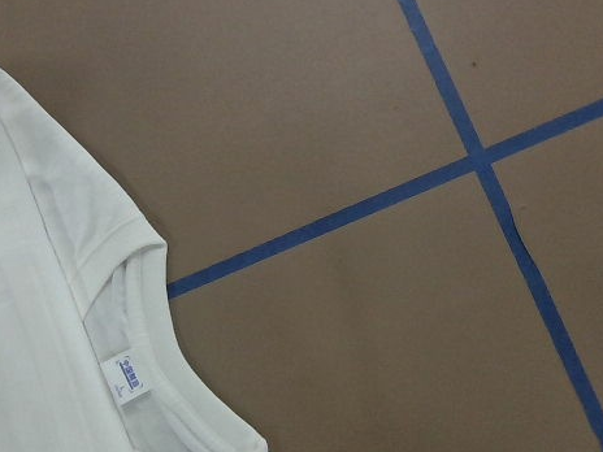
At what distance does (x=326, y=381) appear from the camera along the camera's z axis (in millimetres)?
373

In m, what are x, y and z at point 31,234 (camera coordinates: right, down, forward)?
(-0.182, 0.006, 0.397)

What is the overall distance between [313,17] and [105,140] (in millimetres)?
162

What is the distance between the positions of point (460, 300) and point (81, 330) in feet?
0.799

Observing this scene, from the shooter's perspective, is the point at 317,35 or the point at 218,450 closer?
the point at 218,450

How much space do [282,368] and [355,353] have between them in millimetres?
46

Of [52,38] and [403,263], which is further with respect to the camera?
[52,38]

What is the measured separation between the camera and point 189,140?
1.307 feet

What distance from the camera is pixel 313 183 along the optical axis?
1.272 ft

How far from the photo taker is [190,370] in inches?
14.92

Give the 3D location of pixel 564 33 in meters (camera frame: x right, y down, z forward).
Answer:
(0.162, -0.119, 0.384)

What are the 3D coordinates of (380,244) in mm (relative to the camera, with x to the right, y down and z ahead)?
(49, 12, 380)

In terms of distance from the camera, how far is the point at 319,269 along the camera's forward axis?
15.02 inches

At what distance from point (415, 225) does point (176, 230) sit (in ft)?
0.505

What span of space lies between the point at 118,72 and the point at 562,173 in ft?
0.964

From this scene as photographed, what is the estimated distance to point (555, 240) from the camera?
0.371 metres

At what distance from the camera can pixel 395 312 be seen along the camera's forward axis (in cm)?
37.4

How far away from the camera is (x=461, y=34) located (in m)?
0.390

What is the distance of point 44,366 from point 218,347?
118mm

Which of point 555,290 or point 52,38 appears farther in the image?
point 52,38

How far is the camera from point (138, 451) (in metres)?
0.376
